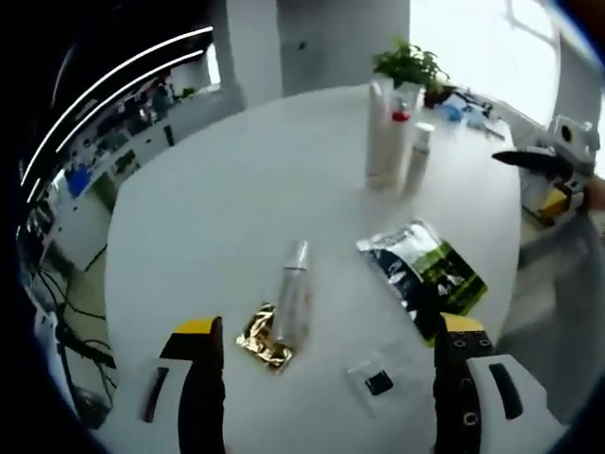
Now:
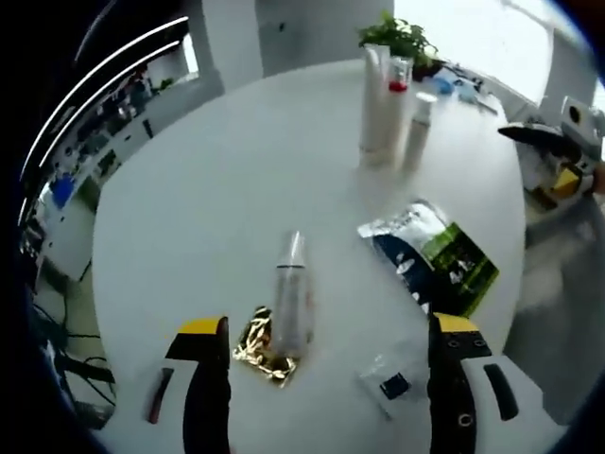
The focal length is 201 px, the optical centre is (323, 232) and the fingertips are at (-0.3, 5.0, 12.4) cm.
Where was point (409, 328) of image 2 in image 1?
[397, 332]
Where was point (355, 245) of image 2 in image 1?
[353, 257]
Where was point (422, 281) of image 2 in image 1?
[411, 291]
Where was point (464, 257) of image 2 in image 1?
[453, 272]
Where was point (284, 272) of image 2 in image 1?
[290, 272]
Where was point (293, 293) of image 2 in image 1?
[295, 293]
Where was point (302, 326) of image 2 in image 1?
[300, 322]
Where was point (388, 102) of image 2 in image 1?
[390, 130]
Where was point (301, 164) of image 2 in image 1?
[310, 182]
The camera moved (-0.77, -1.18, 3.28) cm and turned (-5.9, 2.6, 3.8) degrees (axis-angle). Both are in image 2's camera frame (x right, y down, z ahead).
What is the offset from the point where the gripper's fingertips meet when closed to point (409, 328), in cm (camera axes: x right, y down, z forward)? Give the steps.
Same point in image 1: (397, 332)
Lens distortion: too large to triangulate
Estimated depth ≈ 16.5 cm
Right of the camera ≈ 8.3 cm
Down from the camera ≈ 9.3 cm
From the fingertips = (right, down, depth) - fingertips = (8.3, 9.3, 16.5) - (-0.3, 5.0, 12.4) = (8.6, 4.3, 4.1) cm
Would the fingertips close on that exact spot? no
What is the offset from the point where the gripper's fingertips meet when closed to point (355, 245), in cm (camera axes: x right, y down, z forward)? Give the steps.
Same point in image 1: (353, 257)
Lens distortion: too large to triangulate
Estimated depth ≈ 22.1 cm
Right of the camera = (x - centre x) * depth / focal length = (355 - 323) * 22.1 / 201 = 3.5 cm
Down from the camera = (y - centre y) * depth / focal length = (245 - 232) * 22.1 / 201 = 1.4 cm
From the fingertips = (right, down, depth) - fingertips = (3.5, 1.4, 22.1) - (-0.3, 5.0, 12.4) = (3.8, -3.6, 9.7) cm
Would the fingertips close on that exact spot? no
